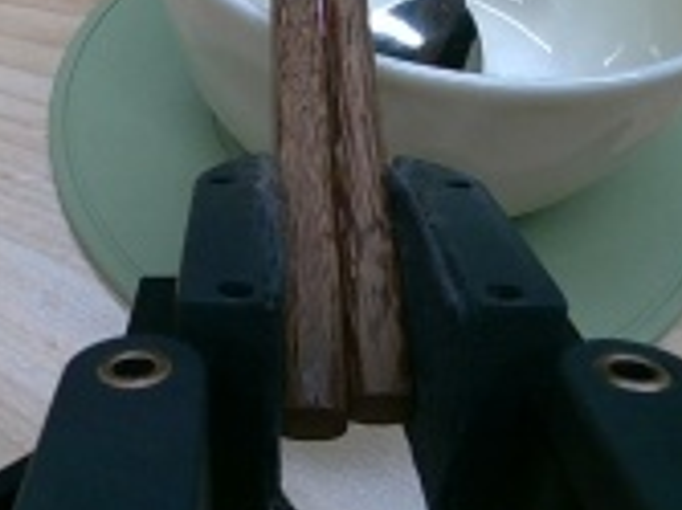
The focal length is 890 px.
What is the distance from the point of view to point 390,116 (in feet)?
0.400

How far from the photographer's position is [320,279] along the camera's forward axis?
0.301 feet

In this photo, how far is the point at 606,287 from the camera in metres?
0.192

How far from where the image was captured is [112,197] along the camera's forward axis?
0.625 feet

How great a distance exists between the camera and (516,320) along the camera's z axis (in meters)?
0.076

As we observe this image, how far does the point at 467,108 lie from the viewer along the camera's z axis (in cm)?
12.3

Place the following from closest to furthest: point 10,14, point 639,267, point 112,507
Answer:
point 112,507 < point 639,267 < point 10,14

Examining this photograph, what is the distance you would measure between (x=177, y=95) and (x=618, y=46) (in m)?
0.103

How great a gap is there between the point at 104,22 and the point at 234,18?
11.5 cm

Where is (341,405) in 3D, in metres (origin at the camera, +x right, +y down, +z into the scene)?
(0.000, 0.014, 0.085)

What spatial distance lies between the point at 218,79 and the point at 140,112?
56 millimetres

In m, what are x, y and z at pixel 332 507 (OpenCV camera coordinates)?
(-0.002, 0.045, 0.162)

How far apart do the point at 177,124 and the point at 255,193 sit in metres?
0.117

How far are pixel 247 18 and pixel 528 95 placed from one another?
0.136 ft

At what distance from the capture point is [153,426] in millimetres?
65

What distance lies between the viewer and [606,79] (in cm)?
13.0

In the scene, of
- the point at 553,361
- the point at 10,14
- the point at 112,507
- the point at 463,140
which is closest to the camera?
the point at 112,507

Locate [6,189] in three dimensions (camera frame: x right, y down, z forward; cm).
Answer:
(-7.5, -1.5, 19.3)

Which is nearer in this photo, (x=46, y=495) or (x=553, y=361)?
(x=46, y=495)

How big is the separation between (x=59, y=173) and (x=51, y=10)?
62mm

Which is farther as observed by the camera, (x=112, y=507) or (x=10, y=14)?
(x=10, y=14)

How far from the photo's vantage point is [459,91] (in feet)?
0.382

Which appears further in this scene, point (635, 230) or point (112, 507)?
point (635, 230)
